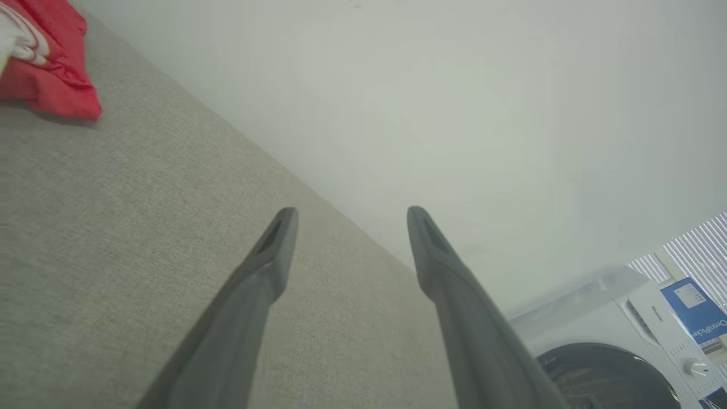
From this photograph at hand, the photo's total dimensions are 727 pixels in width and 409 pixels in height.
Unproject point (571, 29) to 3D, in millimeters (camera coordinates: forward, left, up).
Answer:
(539, -426, 336)

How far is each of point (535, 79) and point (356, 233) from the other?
509mm

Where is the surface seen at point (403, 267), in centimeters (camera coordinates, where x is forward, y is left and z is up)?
(57.9, -8.7, -15.1)

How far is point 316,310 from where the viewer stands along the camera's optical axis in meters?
0.29

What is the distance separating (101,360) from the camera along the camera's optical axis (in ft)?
0.46

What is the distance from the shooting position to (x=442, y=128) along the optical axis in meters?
0.63

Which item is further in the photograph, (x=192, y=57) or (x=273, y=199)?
(x=192, y=57)

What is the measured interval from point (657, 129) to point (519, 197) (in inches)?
15.87

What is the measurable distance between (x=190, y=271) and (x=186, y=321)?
38 millimetres

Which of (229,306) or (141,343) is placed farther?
(141,343)

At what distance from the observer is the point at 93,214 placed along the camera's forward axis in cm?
17.8

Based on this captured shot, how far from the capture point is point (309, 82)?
1.753 ft

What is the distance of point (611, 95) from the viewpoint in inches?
24.78

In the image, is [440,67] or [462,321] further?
[440,67]

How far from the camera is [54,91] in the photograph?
179mm

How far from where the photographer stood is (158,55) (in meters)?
0.47

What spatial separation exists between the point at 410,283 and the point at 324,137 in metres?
0.35

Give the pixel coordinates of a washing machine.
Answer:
[619, 347]
